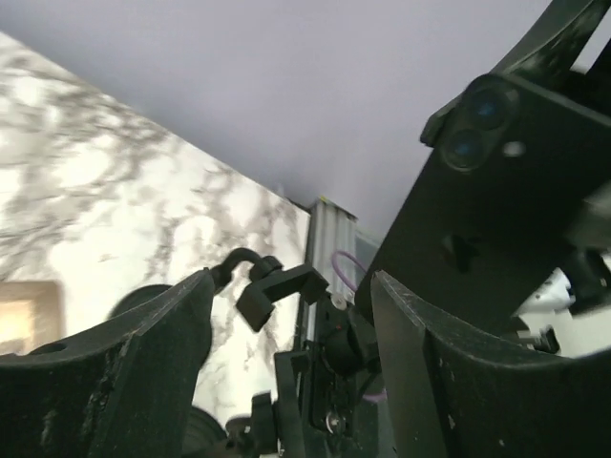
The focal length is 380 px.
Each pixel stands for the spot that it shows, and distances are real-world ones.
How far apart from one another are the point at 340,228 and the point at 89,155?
426mm

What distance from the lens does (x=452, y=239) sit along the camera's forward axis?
0.17m

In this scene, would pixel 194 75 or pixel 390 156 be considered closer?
pixel 194 75

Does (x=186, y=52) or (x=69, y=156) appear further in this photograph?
(x=186, y=52)

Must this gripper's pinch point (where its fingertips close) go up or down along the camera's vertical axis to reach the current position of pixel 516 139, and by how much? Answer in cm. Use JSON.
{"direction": "up", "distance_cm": 5.4}

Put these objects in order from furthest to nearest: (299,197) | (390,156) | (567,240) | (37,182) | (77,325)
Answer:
(299,197), (390,156), (37,182), (77,325), (567,240)

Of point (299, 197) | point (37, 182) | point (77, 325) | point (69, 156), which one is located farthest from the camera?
point (299, 197)

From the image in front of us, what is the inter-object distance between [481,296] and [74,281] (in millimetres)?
384

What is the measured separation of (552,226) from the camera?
13.8 centimetres

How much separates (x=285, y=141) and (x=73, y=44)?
1.099ft

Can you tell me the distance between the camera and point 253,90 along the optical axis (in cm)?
57.2

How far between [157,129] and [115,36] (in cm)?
13.4

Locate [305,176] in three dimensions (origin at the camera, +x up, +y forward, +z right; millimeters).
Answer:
(105, 684, -4)

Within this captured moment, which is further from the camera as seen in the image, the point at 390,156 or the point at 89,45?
the point at 390,156

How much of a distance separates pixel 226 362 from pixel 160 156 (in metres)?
0.31

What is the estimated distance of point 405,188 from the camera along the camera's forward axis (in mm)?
692

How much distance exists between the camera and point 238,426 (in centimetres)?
22.2

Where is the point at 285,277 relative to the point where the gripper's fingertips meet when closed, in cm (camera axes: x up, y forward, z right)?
(-1.3, 12.1, -1.0)

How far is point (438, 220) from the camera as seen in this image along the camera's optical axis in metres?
0.17

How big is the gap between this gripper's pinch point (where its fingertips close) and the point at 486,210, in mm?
86

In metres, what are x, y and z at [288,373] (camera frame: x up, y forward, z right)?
(-0.084, 0.224, -0.012)

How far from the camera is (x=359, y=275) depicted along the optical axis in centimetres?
67.1

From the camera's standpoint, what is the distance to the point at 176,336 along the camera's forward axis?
108 millimetres

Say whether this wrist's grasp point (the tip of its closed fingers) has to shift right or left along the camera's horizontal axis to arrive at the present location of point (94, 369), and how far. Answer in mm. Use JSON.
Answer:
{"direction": "left", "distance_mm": 33}

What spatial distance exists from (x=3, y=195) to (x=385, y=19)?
0.50m

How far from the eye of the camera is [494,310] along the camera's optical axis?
16.6cm

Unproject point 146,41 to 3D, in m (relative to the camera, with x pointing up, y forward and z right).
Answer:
(0.272, 0.525, -0.229)
